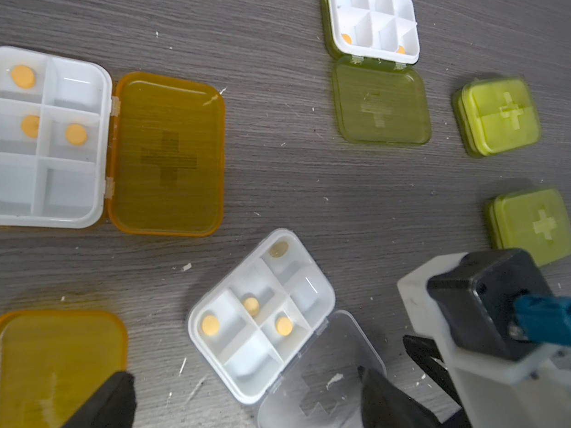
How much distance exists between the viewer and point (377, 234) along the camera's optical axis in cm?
27.3

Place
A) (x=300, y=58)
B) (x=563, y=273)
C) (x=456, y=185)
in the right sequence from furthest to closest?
(x=563, y=273) → (x=456, y=185) → (x=300, y=58)

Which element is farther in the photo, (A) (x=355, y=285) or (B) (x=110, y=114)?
(A) (x=355, y=285)

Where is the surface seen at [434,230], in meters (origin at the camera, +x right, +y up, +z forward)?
(0.132, -0.015, 0.304)

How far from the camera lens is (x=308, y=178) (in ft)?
0.817

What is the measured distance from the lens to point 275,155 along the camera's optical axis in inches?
9.37

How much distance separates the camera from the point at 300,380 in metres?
0.219

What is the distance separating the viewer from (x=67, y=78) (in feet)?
0.537

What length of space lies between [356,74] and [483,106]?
0.466ft

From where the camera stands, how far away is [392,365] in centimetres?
25.8

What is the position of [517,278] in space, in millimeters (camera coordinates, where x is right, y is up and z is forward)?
(91, -24, 139)

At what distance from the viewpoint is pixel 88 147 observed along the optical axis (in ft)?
0.538

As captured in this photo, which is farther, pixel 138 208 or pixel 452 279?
pixel 138 208

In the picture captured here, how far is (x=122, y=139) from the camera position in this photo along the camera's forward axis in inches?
7.17

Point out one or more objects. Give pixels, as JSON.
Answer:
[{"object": "clear pillbox", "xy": [260, 319]}]

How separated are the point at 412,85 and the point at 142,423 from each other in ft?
1.101

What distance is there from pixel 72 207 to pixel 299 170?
0.160 meters

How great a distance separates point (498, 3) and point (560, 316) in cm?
43.0
